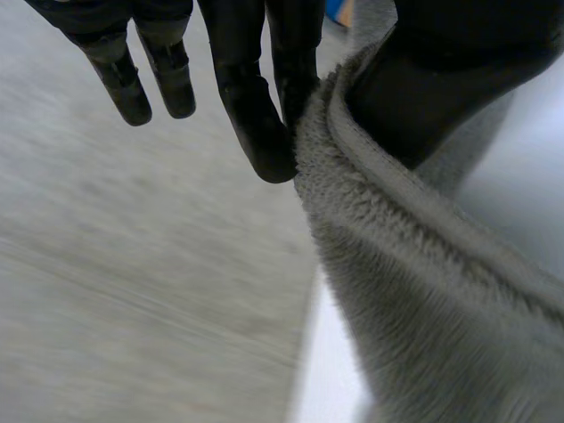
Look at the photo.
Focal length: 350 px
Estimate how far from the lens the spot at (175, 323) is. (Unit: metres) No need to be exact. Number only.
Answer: 0.56
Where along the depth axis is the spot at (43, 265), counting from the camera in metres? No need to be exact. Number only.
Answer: 0.52
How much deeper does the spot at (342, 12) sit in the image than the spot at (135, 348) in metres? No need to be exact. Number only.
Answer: 0.77
